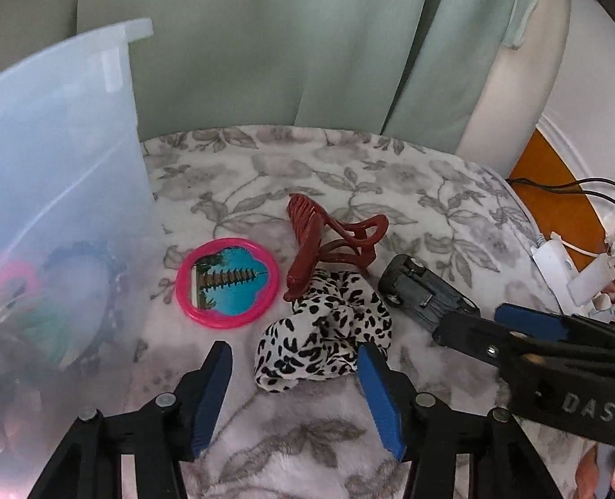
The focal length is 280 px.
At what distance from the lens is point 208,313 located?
0.161 meters

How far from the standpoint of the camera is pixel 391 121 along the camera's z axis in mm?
308

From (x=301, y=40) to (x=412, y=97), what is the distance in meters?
0.144

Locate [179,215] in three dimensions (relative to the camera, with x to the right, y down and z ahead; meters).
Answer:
(-0.109, -0.031, 0.217)

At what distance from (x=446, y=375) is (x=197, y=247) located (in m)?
0.199

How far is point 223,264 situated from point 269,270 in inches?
1.29

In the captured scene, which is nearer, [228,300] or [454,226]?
[228,300]

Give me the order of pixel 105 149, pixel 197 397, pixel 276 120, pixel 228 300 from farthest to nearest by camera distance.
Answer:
pixel 276 120, pixel 228 300, pixel 105 149, pixel 197 397

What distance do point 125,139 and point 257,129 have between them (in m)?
0.214

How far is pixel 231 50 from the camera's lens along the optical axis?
204mm

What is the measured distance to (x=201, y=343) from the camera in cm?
14.9

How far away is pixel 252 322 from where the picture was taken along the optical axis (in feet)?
0.532

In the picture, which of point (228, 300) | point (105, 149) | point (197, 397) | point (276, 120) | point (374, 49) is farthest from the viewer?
point (276, 120)

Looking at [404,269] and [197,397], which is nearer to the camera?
[197,397]

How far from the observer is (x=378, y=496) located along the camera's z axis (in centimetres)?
9.8

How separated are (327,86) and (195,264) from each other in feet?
0.757

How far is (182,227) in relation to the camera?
0.209 m

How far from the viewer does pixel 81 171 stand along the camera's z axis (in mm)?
83

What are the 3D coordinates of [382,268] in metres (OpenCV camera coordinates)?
(0.056, 0.013, 0.199)

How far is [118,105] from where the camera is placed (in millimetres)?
92

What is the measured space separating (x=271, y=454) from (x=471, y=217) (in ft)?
0.927

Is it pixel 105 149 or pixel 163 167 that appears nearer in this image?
pixel 105 149

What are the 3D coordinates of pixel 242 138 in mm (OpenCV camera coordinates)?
(-74, -132, 300)
